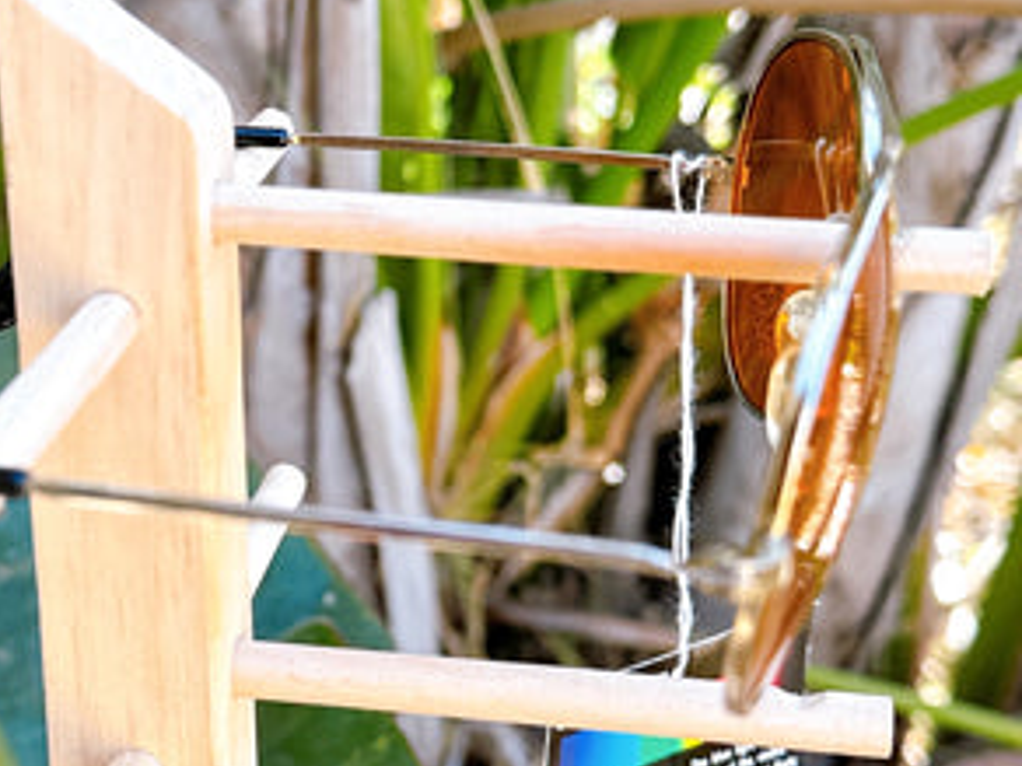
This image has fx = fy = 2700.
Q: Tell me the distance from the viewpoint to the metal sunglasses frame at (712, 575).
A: Estimated at 30.6 cm.
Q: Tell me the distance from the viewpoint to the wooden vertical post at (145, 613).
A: Estimated at 36.7 cm.
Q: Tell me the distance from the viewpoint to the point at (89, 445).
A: Estimated at 36.4 cm.
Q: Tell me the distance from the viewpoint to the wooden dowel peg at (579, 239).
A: Estimated at 33.4 cm.
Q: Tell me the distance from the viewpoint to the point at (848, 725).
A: Estimated at 34.4 cm.
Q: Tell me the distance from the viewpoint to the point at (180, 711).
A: Estimated at 37.2 cm.
